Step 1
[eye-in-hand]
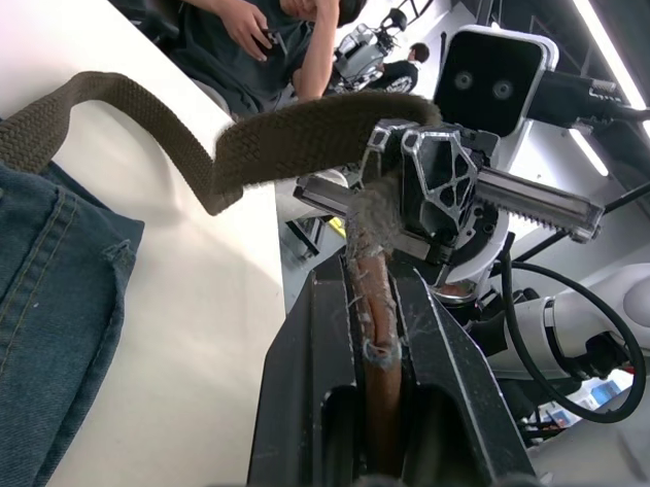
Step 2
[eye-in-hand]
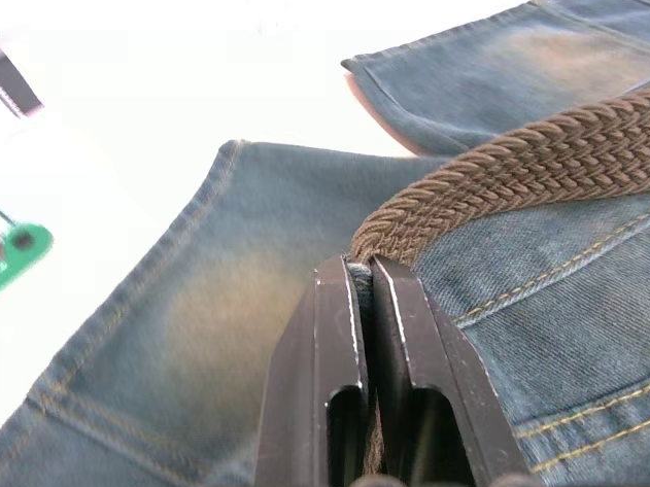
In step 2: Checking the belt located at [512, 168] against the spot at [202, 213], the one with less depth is the belt located at [512, 168].
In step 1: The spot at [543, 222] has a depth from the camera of 139 millimetres.
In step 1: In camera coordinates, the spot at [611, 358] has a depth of 277 millimetres.
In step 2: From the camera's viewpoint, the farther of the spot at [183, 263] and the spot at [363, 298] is the spot at [183, 263].
